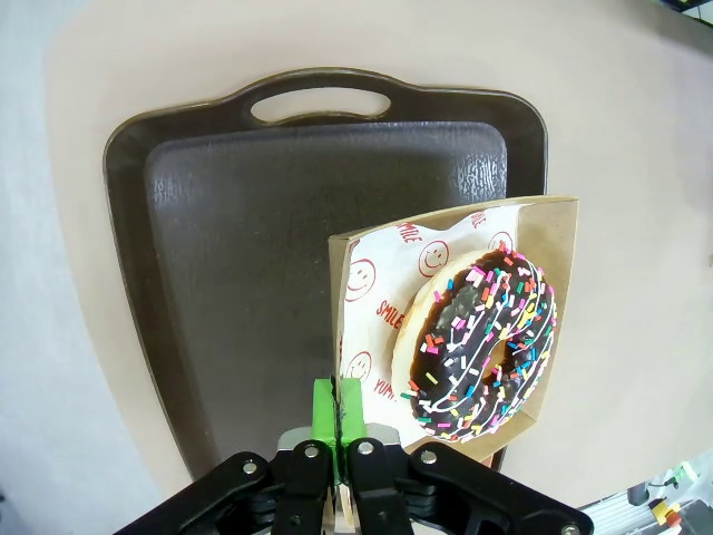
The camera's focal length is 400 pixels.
Find the depth of the point at <596, 226>.
1) 29 centimeters
2) 19 centimeters
3) 13 centimeters
4) 9 centimeters
1

Check whether the paper-lined box near <554, 251> lies at a greater depth than the point at <626, 55>.
1) No
2) Yes
1

How far is the point at <38, 242> located from the point at <124, 478>?
1) 13 centimeters
2) 27 centimeters
2

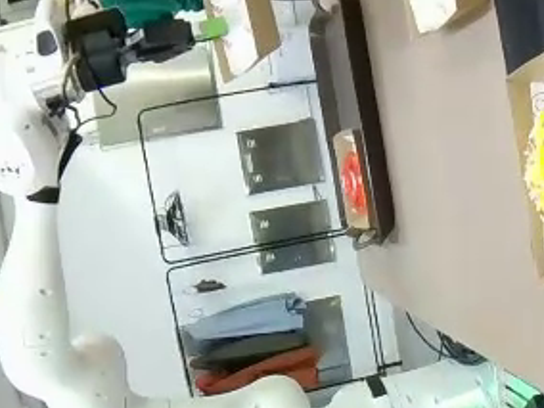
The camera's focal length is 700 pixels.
Find the depth of the point at <140, 359>.
1) 718 centimeters
2) 438 centimeters
3) 163 centimeters
4) 267 centimeters
2

Check whether the point at <504, 186> lies at a greater depth than the point at <267, 148>.
1) Yes
2) No
2

How far is the point at <504, 186> located from the point at <267, 148>?
1) 398 centimeters
2) 227 centimeters
1

